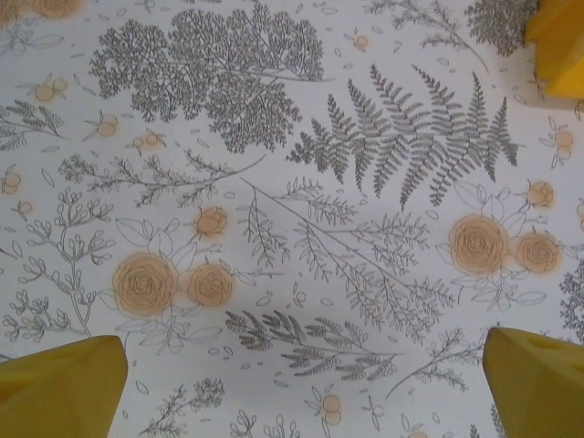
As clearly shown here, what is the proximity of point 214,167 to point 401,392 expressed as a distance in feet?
0.608

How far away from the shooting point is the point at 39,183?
0.738ft

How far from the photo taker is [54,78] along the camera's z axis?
23.4 centimetres

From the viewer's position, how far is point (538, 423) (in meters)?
0.073

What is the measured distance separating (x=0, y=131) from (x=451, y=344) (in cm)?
32.1

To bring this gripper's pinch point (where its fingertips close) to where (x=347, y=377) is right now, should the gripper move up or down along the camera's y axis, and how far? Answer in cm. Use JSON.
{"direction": "down", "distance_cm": 6.4}

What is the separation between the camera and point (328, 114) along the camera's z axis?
24.0 cm

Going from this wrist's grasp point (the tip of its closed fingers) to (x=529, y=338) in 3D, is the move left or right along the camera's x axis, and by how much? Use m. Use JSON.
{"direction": "right", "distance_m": 0.053}

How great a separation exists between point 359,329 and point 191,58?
8.31 inches

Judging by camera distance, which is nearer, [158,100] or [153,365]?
[153,365]

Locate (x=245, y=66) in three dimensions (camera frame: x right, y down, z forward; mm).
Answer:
(-34, -105, 242)

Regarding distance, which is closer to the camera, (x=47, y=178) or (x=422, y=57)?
(x=47, y=178)

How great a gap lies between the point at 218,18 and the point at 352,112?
11.4 centimetres

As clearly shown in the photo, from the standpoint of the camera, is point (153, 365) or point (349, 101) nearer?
point (153, 365)

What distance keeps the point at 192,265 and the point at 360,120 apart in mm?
146

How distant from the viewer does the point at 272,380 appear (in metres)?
0.217

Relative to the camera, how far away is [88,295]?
0.716 feet

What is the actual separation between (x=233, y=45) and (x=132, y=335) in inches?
7.91

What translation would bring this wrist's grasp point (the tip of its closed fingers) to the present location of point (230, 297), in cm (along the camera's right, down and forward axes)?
(-4.2, 1.4, 12.9)

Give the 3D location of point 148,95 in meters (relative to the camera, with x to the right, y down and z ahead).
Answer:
(-0.098, -0.083, 0.236)

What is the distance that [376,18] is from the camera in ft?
0.823

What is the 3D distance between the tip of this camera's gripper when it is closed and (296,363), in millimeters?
137

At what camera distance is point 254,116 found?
0.237m

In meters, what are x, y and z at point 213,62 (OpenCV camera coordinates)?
(-0.056, -0.107, 0.241)

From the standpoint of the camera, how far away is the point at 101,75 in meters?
0.236
